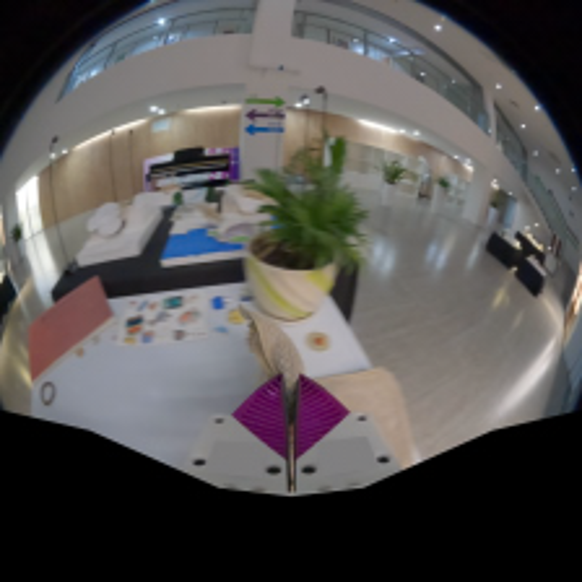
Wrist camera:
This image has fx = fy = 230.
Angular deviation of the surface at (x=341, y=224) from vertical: 9 deg
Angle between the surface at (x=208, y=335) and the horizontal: 0 deg
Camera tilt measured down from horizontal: 38 deg
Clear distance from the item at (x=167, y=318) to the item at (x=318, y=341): 203 mm
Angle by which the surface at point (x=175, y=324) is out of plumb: 90 deg
